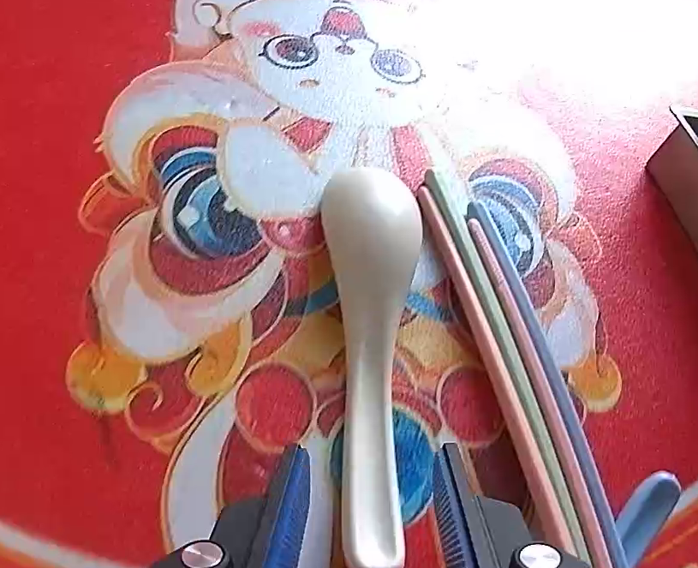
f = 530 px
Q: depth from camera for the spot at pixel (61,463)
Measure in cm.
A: 13.4 cm.
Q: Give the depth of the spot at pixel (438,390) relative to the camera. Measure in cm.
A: 16.9 cm.
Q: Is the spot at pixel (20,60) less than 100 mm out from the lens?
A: No.
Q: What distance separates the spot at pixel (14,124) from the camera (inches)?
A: 7.5 in.
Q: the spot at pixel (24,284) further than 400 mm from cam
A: No.
